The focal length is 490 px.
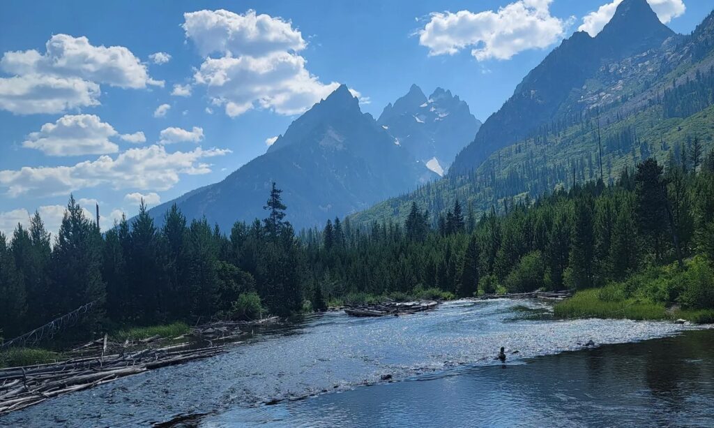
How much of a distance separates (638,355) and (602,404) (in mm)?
11512

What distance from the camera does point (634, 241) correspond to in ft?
243

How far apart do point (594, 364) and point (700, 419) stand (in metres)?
11.5

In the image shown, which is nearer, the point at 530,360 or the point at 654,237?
the point at 530,360

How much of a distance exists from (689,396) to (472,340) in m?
22.7

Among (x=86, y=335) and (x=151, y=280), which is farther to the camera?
(x=151, y=280)

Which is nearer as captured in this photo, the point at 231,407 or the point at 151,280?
the point at 231,407

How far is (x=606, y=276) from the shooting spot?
7681 centimetres

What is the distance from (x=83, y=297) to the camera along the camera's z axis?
60906 mm

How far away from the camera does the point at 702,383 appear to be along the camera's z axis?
24.9 metres

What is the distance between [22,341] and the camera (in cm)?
5356

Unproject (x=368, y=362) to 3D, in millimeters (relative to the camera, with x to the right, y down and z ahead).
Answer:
(909, 11685, 38625)

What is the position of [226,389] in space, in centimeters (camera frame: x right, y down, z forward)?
(-862, 1165, 3241)

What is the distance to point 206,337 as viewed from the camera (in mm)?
62062

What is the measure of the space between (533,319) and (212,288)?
164 feet

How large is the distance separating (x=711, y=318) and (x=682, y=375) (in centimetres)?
2000

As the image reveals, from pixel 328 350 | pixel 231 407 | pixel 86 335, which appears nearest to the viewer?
pixel 231 407

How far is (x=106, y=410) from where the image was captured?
2902 centimetres

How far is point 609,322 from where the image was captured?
163 feet

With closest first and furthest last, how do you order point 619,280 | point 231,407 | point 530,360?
point 231,407, point 530,360, point 619,280

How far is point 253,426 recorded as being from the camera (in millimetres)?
24219

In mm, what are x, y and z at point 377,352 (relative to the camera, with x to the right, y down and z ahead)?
(1796, 12052, 42656)

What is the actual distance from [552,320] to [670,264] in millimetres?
23156
